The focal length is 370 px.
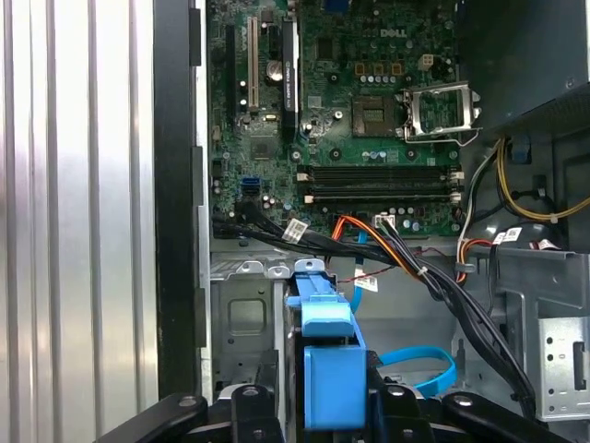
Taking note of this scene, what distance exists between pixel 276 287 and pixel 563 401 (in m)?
0.183

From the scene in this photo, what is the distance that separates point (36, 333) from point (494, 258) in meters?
0.426

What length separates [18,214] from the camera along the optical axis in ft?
1.162

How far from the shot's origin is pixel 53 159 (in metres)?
0.357

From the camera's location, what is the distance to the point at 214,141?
1.140 feet

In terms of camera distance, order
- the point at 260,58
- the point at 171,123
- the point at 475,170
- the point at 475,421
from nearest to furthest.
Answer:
the point at 475,421, the point at 171,123, the point at 260,58, the point at 475,170

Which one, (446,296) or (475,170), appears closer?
(446,296)

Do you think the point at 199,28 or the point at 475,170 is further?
the point at 475,170

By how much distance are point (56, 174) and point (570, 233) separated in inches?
20.07

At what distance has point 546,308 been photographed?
251 mm

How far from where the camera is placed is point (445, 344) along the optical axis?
37.7 cm

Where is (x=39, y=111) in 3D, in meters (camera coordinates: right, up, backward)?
(-0.251, 0.113, -0.358)

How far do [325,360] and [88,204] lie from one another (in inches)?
13.03

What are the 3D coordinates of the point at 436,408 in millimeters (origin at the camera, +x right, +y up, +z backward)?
(44, -55, -110)

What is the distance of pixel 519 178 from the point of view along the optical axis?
1.237 feet

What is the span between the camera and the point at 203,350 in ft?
0.646

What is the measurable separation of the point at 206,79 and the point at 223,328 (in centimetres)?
23.9

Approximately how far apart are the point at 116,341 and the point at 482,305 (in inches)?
13.38

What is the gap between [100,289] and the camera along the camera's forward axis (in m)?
0.358

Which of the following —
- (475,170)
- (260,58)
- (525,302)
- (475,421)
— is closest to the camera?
(475,421)

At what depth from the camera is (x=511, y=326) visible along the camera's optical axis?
14.01 inches

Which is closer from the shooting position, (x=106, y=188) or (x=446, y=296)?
(x=446, y=296)

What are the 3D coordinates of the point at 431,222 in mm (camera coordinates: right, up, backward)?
(137, 3, -361)
